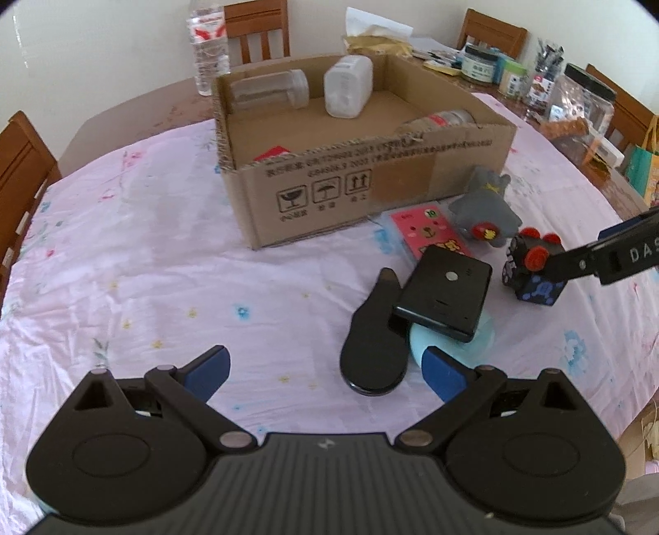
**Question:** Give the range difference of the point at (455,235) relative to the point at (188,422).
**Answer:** 160 mm

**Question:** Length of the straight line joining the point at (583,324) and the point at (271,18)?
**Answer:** 1299 mm

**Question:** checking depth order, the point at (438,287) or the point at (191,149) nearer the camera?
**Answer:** The point at (438,287)

